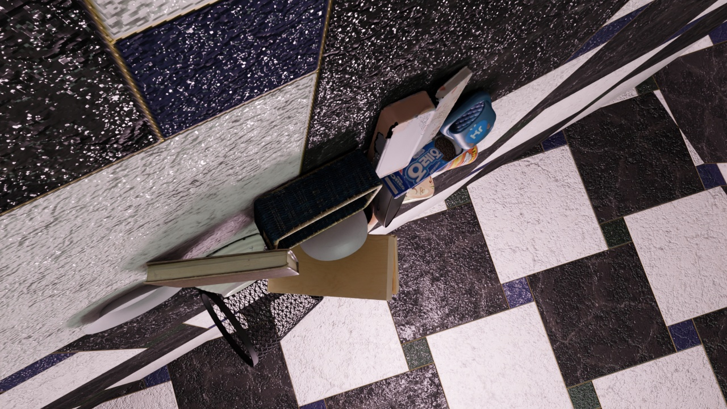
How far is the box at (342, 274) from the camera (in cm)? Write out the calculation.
Opposite edges: (267, 282), (399, 283)
True span ≈ 26.8 cm
Apparent span = √((399 − 267)² + (283 − 282)²) = 132 px
Focal length ≈ 520 px
Distance from the camera = focal length × true span / apparent span = 520 × 26.8 / 132 = 105.6 cm
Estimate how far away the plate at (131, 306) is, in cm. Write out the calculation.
Opposite edges: (85, 333), (177, 287)
True span ≈ 17.8 cm
Apparent span = √((177 − 85)² + (333 − 287)²) = 103 px
Distance from the camera = focal length × true span / apparent span = 520 × 17.8 / 103 = 89.9 cm
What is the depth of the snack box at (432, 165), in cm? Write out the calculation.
Opposite edges: (387, 189), (475, 146)
True span ≈ 19.3 cm
Apparent span = √((475 − 387)² + (189 − 146)²) = 98 px
Distance from the camera = focal length × true span / apparent span = 520 × 19.3 / 98 = 102.4 cm
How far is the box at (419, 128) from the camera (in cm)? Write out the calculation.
Opposite edges: (467, 67), (374, 167)
True span ≈ 21.0 cm
Apparent span = √((467 − 374)² + (167 − 67)²) = 137 px
Distance from the camera = focal length × true span / apparent span = 520 × 21.0 / 137 = 79.7 cm
